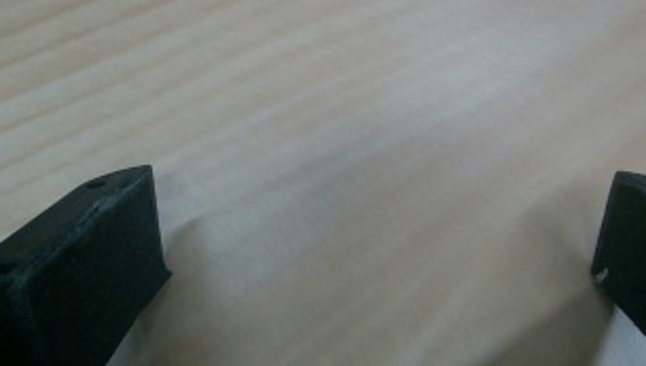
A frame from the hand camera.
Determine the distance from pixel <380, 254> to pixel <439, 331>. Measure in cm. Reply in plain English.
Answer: Pixel <380, 254> and pixel <439, 331> sit about 2.0cm from each other.
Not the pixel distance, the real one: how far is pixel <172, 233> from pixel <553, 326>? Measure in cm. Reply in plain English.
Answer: The distance separating pixel <172, 233> and pixel <553, 326> is roughly 8.5cm.
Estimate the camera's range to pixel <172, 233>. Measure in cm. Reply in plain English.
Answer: Relative to the camera, pixel <172, 233> sits at a depth of 10.5cm.
